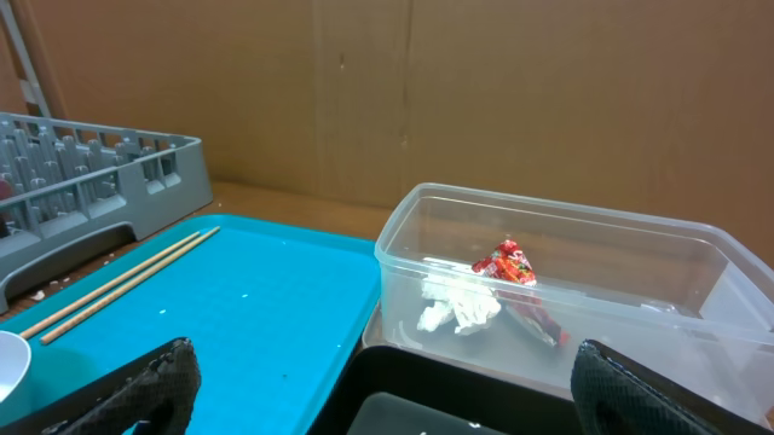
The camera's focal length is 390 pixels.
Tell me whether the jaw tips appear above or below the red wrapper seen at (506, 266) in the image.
below
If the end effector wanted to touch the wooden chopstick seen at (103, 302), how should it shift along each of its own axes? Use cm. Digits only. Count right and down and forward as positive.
[-28.1, 16.8, 24.2]
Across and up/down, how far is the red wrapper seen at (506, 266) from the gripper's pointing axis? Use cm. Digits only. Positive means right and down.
[12.9, 15.2]
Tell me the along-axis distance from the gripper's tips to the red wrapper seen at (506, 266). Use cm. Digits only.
28.9
